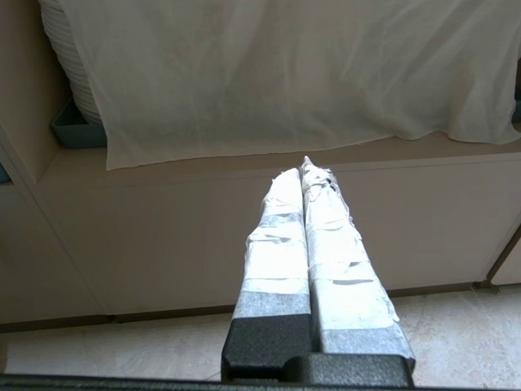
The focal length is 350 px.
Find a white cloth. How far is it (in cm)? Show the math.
Location: (228, 77)
Endpoints: (90, 84), (514, 84)
Apparent size = 514 - 90 = 424 px
True size: about 64.5 cm
Depth = focal length * true size / apparent size = 350 * 64.5 / 424 = 53.2 cm
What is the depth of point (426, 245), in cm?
68.5
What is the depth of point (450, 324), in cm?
76.3
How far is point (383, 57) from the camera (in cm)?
52.9
